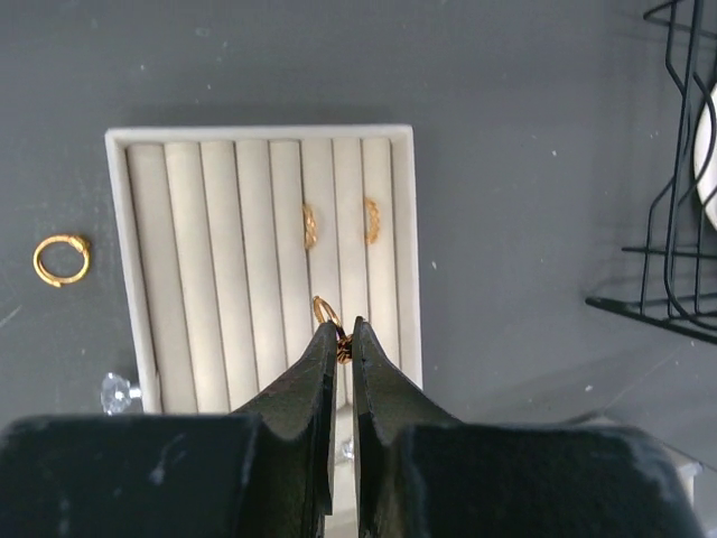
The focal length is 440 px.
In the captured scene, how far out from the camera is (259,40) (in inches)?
8.20

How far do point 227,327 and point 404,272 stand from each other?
95 mm

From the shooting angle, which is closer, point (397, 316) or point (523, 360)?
point (397, 316)

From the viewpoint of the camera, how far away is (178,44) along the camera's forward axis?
0.197 m

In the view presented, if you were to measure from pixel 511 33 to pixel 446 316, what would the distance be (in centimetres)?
17.0

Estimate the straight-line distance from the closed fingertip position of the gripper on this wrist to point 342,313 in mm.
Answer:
88

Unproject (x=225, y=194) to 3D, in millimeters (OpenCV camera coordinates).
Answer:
(-61, -36, 201)

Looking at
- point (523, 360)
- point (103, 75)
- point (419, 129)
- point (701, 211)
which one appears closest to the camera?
point (103, 75)

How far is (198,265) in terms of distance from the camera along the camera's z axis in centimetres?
20.5

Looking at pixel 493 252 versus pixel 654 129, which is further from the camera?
pixel 654 129

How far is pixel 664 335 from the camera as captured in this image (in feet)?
1.092

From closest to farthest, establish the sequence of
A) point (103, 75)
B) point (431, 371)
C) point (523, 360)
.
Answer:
point (103, 75), point (431, 371), point (523, 360)

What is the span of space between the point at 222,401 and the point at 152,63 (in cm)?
16.3

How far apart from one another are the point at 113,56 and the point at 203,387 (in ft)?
0.516

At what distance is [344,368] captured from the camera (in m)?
0.104

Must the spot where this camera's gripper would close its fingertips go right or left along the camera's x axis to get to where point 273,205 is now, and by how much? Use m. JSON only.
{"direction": "left", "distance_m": 0.036}

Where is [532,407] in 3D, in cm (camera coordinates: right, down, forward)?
(11.9, 9.2, 29.9)

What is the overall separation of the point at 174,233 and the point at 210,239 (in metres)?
0.016

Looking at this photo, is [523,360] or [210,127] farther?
[523,360]

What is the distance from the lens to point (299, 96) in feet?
0.716

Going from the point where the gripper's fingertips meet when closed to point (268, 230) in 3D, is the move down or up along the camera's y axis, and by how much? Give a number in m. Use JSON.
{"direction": "up", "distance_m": 0.040}

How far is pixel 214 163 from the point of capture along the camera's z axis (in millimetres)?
197

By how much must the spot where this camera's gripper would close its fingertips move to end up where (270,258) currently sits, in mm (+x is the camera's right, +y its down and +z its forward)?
(-39, -27, 65)

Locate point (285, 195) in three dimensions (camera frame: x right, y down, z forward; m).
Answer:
(-0.035, -0.037, 0.209)

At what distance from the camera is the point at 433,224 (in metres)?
0.253

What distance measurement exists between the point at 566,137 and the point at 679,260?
0.137 m

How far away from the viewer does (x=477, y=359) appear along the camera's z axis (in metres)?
0.278
